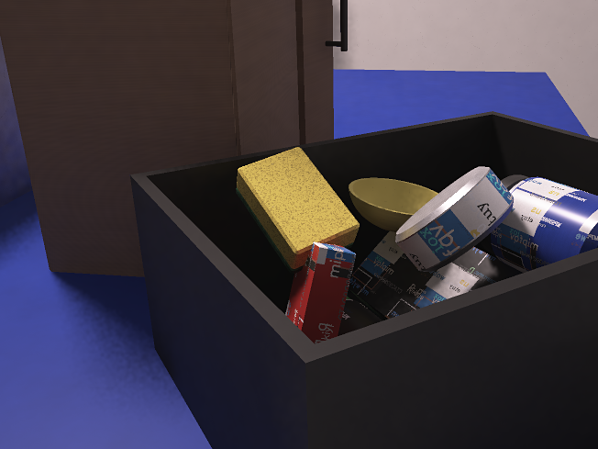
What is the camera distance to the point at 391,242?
57.7cm

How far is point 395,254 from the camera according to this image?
564mm

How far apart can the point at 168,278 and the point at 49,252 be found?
0.32 metres

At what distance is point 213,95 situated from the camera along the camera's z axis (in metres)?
0.61

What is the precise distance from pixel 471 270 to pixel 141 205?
27.0cm

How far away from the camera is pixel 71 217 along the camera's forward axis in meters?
0.70

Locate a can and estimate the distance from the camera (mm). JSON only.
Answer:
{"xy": [455, 219], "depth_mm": 407}

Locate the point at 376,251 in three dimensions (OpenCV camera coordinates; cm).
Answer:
(7.3, 2.5, 58.3)

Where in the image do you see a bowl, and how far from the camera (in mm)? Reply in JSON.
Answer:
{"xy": [389, 199], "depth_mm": 591}

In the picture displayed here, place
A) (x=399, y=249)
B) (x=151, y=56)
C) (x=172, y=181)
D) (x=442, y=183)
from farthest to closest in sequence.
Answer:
(x=442, y=183)
(x=151, y=56)
(x=399, y=249)
(x=172, y=181)

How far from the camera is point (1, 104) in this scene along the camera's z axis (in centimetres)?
92.0

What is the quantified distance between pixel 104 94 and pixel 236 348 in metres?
0.38

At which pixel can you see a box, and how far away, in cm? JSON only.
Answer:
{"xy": [321, 291], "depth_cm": 43.5}

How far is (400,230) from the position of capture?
453 millimetres

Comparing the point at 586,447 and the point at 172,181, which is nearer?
the point at 586,447

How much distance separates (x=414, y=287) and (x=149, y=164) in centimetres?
30.9

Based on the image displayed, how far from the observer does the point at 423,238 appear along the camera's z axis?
419mm

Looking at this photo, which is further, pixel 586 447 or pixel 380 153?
pixel 380 153

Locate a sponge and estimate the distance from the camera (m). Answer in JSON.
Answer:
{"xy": [294, 207], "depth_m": 0.474}

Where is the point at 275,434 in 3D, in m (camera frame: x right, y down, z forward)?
(-0.012, 0.110, 0.326)

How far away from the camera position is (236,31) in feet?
1.97
